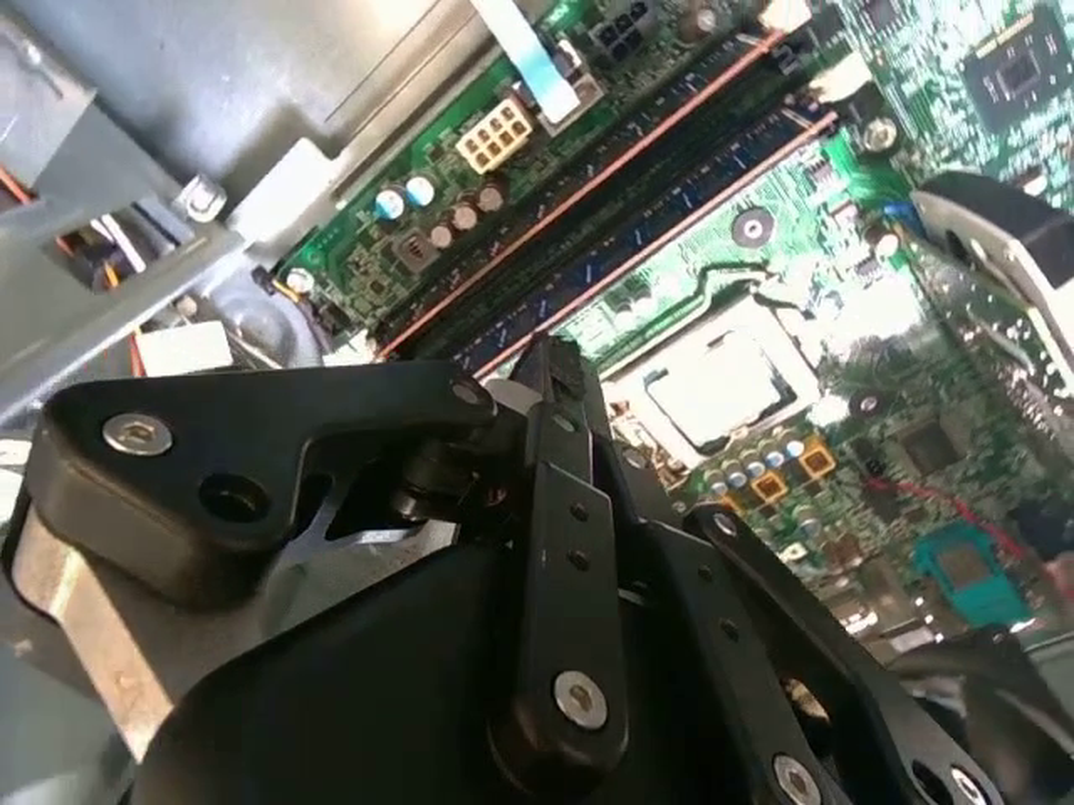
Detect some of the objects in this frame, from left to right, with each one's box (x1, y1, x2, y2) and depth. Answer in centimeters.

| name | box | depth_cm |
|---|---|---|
| green motherboard | [282, 0, 1074, 639] | 22.2 |
| blue white ribbon cable | [470, 0, 581, 124] | 15.7 |
| red wire | [866, 478, 1025, 558] | 24.3 |

